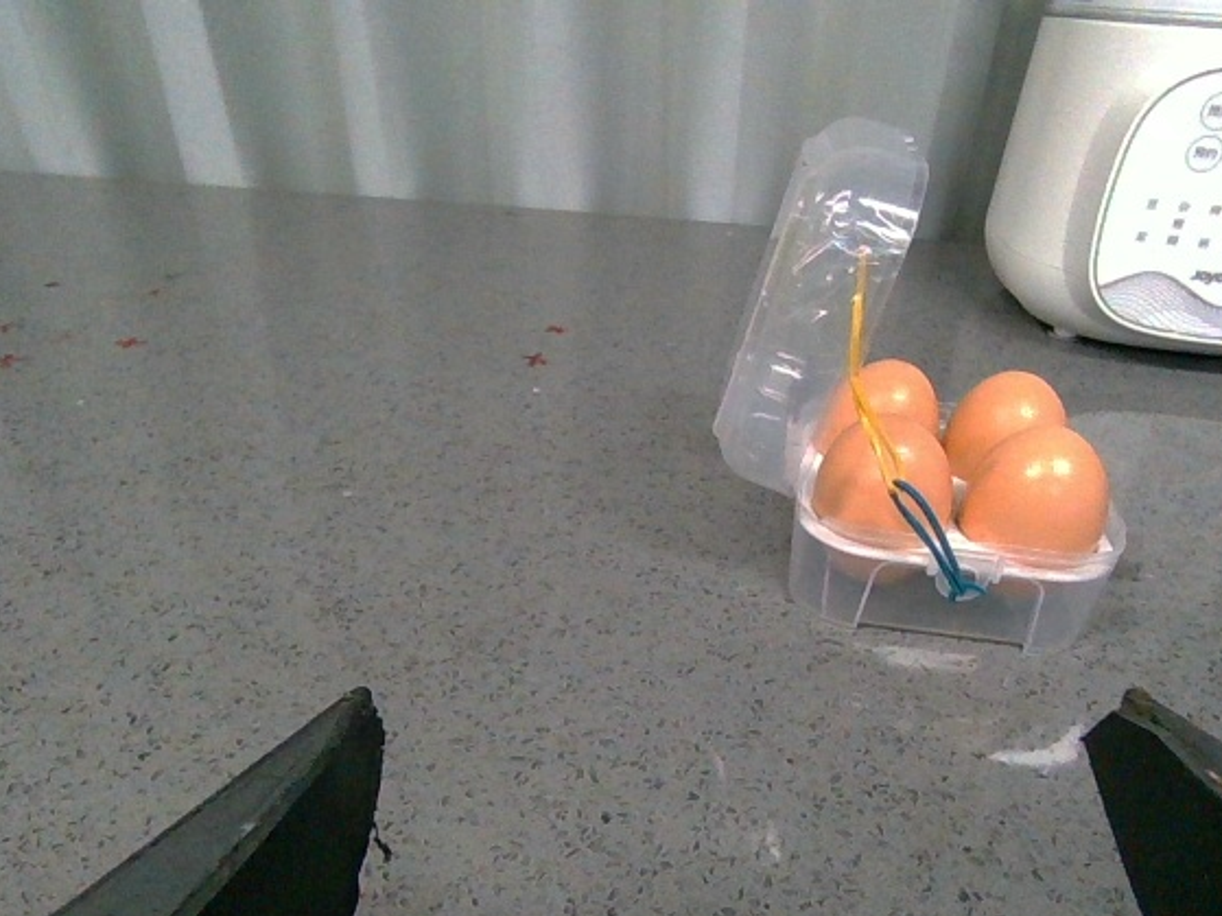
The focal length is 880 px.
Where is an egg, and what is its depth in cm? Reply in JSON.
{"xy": [1037, 492], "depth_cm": 25.2}
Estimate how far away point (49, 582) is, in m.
0.278
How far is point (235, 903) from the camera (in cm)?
7.0
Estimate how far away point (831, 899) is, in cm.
19.5
